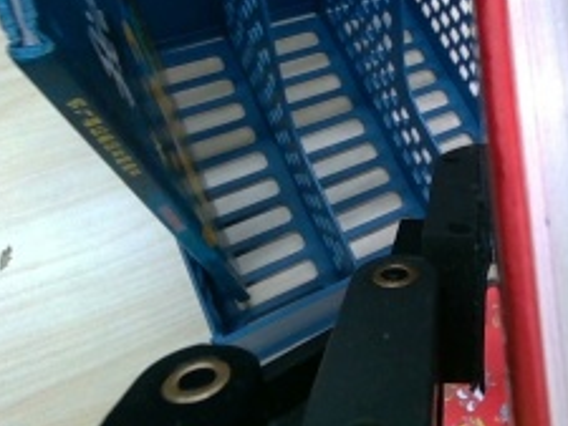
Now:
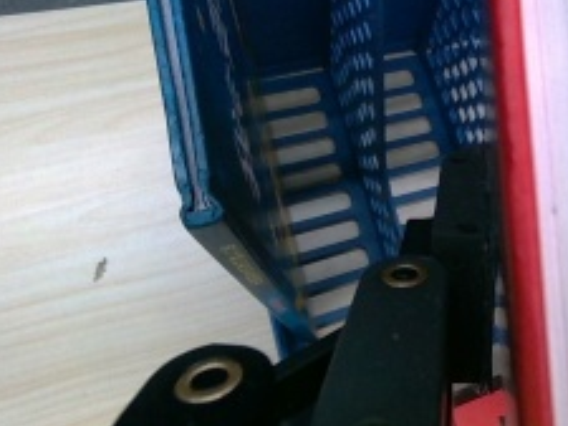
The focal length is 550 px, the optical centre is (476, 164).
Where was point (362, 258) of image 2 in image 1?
[284, 214]
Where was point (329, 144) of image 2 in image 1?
[238, 109]
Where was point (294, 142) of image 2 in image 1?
[201, 111]
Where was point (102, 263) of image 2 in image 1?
[6, 251]
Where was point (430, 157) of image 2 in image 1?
[342, 112]
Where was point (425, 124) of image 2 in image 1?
[334, 81]
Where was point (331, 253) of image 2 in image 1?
[252, 213]
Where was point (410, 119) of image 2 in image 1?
[317, 78]
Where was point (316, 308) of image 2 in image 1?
[244, 267]
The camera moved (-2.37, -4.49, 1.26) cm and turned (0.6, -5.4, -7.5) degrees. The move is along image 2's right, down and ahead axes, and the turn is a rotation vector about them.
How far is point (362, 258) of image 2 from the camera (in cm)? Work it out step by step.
Match in image 1: (284, 214)
Lens distortion: small
With the camera's turn undone = (284, 214) rotated by (-0.6, 5.4, 7.5) degrees = (335, 197)
Parallax in y = 197 - 258 = -61 px
Pixels from centre = 197 - 164 = 33 px
Depth = (focal length * move down - pixels from centre * move ahead) / parallax = (550 * (-4.49) - 33 * 1.26) / (-61) = (-2469.5 - 41.58) / (-61) = -2511.08 / (-61) = 41.2 cm
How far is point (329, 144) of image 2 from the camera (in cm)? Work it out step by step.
Match in image 1: (238, 109)
Lens distortion: small
With the camera's turn undone = (238, 109) rotated by (-0.6, 5.4, 7.5) degrees = (306, 90)
Parallax in y = 90 - 144 = -54 px
Pixels from centre = 90 - 164 = -74 px
Depth = (focal length * move down - pixels from centre * move ahead) / parallax = (550 * (-4.49) - (-74) * 1.26) / (-54) = (-2469.5 - (-93.24)) / (-54) = -2376.26 / (-54) = 44.0 cm
